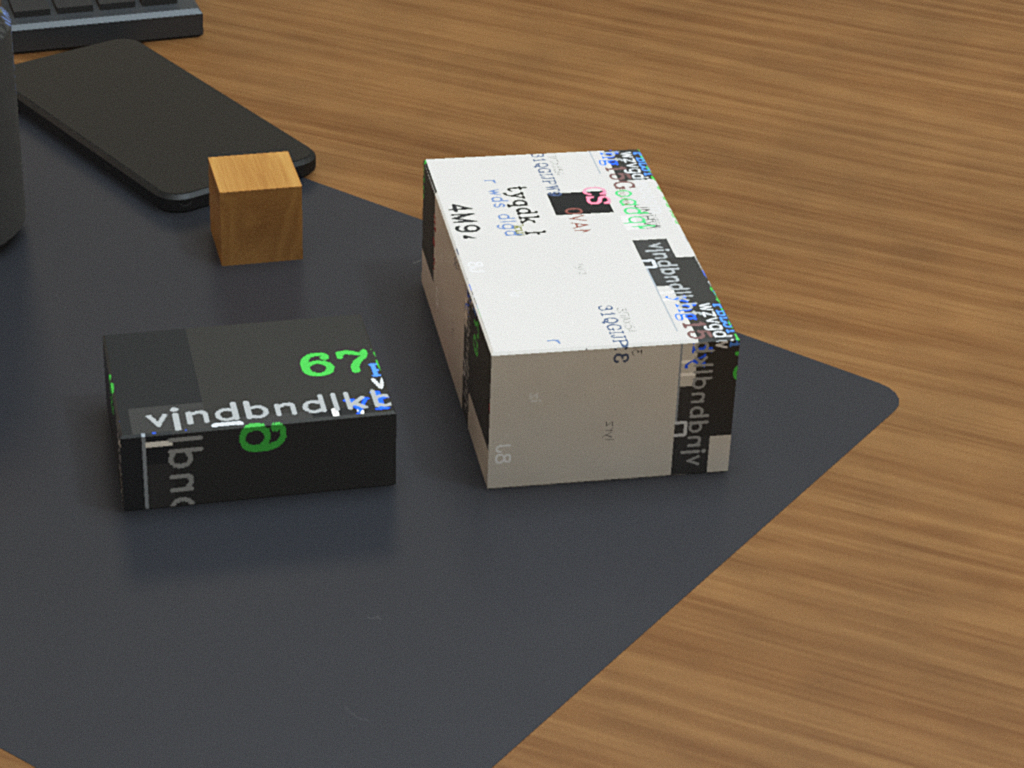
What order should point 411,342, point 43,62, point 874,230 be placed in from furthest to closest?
point 43,62, point 874,230, point 411,342

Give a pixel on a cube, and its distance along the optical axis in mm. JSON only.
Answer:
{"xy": [255, 208], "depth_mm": 891}

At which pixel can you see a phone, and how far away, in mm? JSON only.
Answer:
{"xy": [146, 120], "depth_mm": 989}

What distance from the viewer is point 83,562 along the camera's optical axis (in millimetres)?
733

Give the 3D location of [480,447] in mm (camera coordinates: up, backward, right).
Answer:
(-21, -782, -10)

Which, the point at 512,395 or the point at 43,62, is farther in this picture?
the point at 43,62

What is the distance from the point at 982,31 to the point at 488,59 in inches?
9.32

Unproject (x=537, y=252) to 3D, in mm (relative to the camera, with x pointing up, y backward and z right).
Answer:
(44, -807, 9)

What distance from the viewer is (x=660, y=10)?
1134 millimetres

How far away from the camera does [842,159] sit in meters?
1.00

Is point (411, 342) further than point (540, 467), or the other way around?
point (411, 342)

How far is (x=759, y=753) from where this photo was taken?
66.5 cm

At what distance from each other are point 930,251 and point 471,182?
7.63 inches

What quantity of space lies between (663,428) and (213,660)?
17.1 cm

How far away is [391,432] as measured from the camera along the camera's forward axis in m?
0.76

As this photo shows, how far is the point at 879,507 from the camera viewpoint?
30.46 inches

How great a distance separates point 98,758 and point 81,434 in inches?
6.61

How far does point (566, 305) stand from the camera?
77.6 centimetres

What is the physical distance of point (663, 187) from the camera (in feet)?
3.18
